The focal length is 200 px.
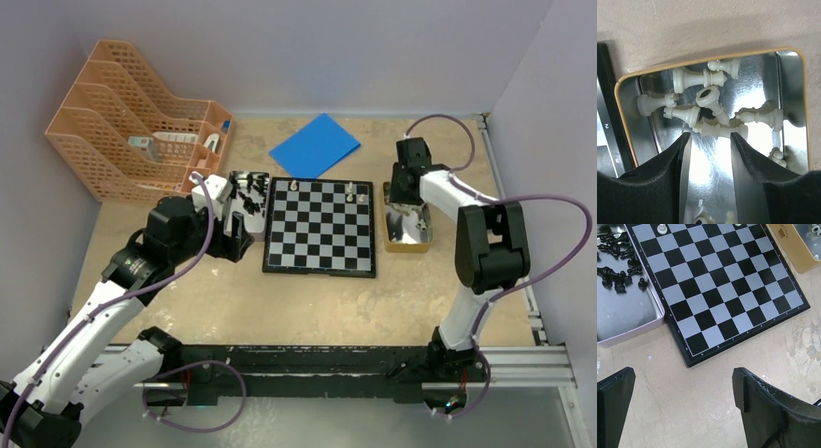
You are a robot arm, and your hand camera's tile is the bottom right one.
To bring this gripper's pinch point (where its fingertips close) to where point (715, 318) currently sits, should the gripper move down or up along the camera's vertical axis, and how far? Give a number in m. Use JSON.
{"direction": "up", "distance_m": 0.058}

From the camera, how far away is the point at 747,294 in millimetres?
387

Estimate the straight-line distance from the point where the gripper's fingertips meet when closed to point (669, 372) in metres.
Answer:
0.198

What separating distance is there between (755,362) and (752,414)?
0.279 m

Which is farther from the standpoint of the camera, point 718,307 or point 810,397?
point 810,397

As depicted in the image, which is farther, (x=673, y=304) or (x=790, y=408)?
(x=673, y=304)

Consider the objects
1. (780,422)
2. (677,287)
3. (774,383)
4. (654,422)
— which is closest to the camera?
(780,422)

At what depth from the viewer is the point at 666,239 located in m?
0.363

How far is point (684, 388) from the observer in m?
0.338

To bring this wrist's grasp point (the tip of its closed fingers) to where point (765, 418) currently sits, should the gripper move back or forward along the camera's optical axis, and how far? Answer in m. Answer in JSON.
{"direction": "back", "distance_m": 0.056}

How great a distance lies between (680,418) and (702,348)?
0.121m

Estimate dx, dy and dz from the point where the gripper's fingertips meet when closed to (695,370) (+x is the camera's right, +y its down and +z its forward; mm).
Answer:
(-7, 34, 201)

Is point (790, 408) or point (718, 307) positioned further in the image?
point (718, 307)

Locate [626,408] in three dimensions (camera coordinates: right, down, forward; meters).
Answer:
(-0.053, 0.047, 0.126)

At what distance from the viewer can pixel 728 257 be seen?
0.391 m

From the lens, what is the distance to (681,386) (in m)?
0.337

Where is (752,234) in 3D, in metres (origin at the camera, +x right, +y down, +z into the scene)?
(0.088, -0.208, 0.418)

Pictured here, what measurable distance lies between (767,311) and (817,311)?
13.4 centimetres

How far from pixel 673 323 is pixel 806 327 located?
27.7cm

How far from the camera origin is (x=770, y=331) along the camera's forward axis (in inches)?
15.89

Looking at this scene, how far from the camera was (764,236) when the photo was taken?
0.426m

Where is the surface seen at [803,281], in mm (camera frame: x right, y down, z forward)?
(207, -120, 451)

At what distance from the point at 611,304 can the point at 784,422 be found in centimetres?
33.2

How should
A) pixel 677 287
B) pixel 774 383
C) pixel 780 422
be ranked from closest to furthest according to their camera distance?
1. pixel 780 422
2. pixel 677 287
3. pixel 774 383

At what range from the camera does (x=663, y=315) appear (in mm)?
308

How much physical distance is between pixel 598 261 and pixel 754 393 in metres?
0.355

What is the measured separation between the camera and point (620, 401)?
0.115m
